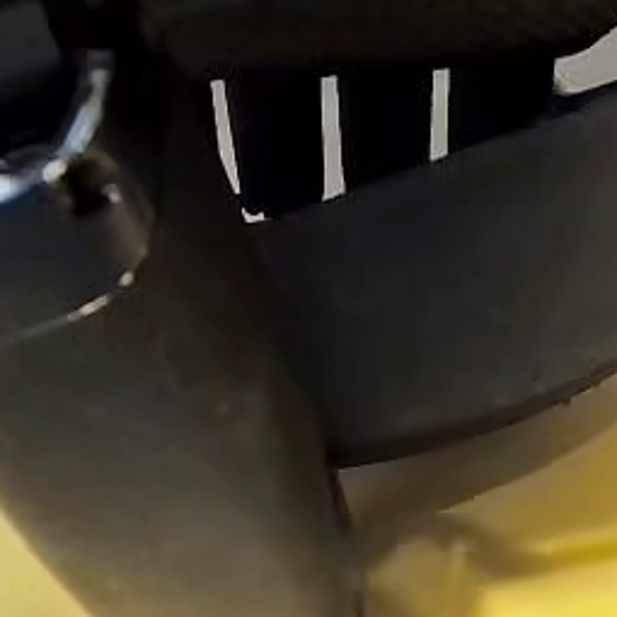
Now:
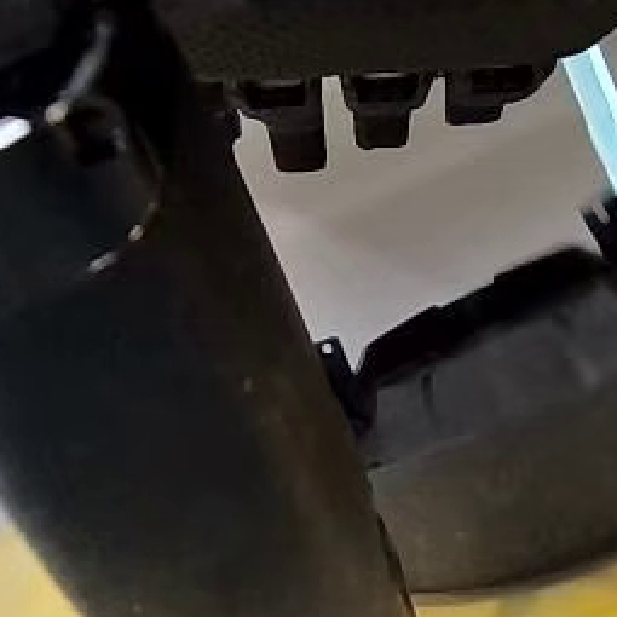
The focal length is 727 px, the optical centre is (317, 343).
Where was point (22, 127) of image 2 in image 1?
moved
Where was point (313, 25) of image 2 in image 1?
on the gripper
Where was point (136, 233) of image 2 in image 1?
on the gripper
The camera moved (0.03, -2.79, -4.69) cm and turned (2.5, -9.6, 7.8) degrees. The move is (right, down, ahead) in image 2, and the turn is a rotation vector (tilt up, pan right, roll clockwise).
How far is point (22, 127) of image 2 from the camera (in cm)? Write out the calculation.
Same point in image 1: it moved, so can't triangulate
Depth ≈ 5.2 cm
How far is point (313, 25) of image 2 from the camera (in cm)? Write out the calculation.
Same point in image 1: it moves with the camera, so can't triangulate
Depth ≈ 6.4 cm
